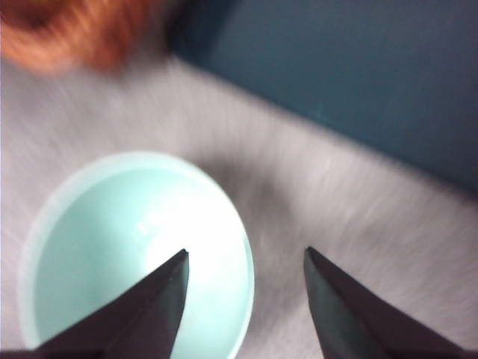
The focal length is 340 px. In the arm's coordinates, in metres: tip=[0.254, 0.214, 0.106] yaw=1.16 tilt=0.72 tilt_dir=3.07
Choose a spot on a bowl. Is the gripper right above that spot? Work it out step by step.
Bowl: pixel (133, 209)
Where the gripper would land: (283, 268)
Offset right in the picture ≈ -0.088 m
Offset up in the picture ≈ 0.035 m
Picture right, in the arm's axes = (cos(yaw), sin(yaw)) = (cos(1.16), sin(1.16)) = (0.399, 0.917)
Picture up, in the arm's axes = (-sin(yaw), cos(yaw)) = (-0.917, 0.399)
Move = offset right × picture right + offset up × picture up = -0.088 × (0.399, 0.917) + 0.035 × (-0.917, 0.399) = (-0.067, -0.067) m
Goal = tip + move = (0.254, 0.214) + (-0.067, -0.067) = (0.187, 0.147) m
Distance to move = √((-0.067)² + (-0.067)²) = 0.095 m
Lined up (within 0.02 m)? 0.095 ≥ 0.02, so no
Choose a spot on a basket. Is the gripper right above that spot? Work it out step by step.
Basket: pixel (50, 37)
Where the gripper would land: (283, 268)
Offset right in the picture ≈ -0.120 m
Offset up in the picture ≈ 0.125 m
Picture right, in the arm's axes = (cos(yaw), sin(yaw)) = (cos(1.16), sin(1.16)) = (0.399, 0.917)
Picture up, in the arm's axes = (-sin(yaw), cos(yaw)) = (-0.917, 0.399)
Move = offset right × picture right + offset up × picture up = -0.120 × (0.399, 0.917) + 0.125 × (-0.917, 0.399) = (-0.163, -0.060) m
Goal = tip + move = (0.254, 0.214) + (-0.163, -0.060) = (0.091, 0.154) m
Distance to move = √((-0.163)² + (-0.060)²) = 0.174 m
Lined up (within 0.02 m)? 0.174 ≥ 0.02, so no
